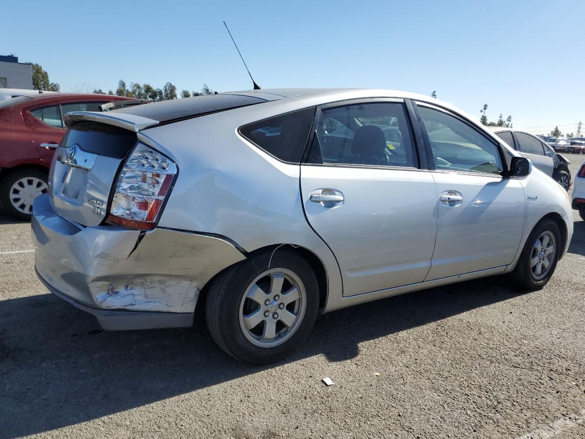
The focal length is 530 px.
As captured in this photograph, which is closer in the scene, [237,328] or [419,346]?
[237,328]

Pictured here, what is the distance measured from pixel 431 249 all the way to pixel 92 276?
2.40 m

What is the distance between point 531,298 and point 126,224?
380 centimetres

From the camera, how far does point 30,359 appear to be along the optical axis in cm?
326

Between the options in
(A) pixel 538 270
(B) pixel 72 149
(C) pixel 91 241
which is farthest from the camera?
(A) pixel 538 270

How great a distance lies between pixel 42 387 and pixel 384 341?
2.25 metres

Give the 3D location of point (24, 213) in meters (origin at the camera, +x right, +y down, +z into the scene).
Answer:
(-3.66, -0.08, 7.16)

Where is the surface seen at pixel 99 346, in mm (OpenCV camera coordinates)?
(-1291, 847, 3492)

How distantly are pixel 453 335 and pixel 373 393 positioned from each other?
117cm

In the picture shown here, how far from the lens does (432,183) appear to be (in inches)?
156

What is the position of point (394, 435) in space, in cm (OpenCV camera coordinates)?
(52, 111, 269)

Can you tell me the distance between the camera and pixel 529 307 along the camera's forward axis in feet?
15.3

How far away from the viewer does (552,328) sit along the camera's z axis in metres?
4.20

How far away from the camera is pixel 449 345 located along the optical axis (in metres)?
3.80

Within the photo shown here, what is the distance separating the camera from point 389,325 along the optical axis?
13.5 ft

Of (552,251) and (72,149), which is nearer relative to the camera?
(72,149)

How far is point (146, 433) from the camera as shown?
8.53 feet

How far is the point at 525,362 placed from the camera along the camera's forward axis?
141 inches

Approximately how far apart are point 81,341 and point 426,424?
2.28m

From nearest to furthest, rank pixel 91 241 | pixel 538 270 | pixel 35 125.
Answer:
pixel 91 241 → pixel 538 270 → pixel 35 125

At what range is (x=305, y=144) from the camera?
3.40 m

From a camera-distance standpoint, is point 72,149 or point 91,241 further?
point 72,149

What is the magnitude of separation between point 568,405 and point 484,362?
59 centimetres
